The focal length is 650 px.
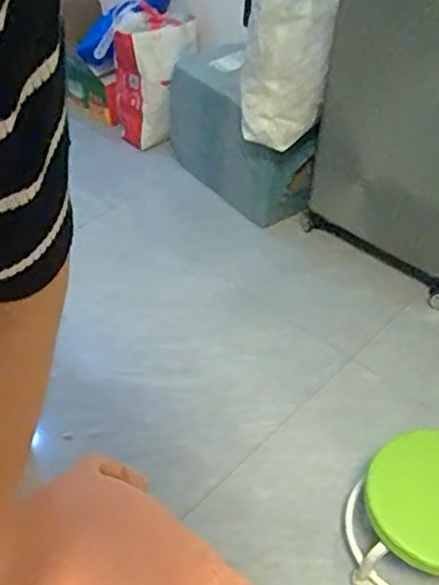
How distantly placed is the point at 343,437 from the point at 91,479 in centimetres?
79.2

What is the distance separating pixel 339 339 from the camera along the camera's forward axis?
5.297 feet

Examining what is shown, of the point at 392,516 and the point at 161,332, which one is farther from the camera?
the point at 161,332

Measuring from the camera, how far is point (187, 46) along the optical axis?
2.070 metres

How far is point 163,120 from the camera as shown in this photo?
2.052 m

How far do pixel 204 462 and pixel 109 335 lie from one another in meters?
0.428

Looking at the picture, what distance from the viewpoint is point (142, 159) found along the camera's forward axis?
2.064m

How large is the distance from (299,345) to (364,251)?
1.148ft

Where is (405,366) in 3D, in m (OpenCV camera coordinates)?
(0.441, 0.176, 1.512)

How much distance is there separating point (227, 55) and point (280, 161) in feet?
1.147

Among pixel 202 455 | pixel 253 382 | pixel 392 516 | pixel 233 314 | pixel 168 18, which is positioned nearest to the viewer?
pixel 392 516

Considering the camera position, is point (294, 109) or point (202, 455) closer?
point (202, 455)

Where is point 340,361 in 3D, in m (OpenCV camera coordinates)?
(0.291, 0.168, 1.542)

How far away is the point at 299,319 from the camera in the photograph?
167.6 cm

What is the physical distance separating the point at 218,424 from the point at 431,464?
49.9 centimetres

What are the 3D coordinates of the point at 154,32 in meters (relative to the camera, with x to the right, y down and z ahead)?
(-0.200, -0.795, 2.137)

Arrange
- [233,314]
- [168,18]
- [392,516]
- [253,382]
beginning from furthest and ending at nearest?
[168,18] > [233,314] > [253,382] > [392,516]

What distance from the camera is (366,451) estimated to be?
1273 millimetres

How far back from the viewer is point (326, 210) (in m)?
1.780

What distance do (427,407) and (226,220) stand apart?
2.623 ft

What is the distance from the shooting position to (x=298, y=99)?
1.515 metres

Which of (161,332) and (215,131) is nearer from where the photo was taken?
(161,332)

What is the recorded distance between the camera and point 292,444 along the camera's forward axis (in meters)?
1.331
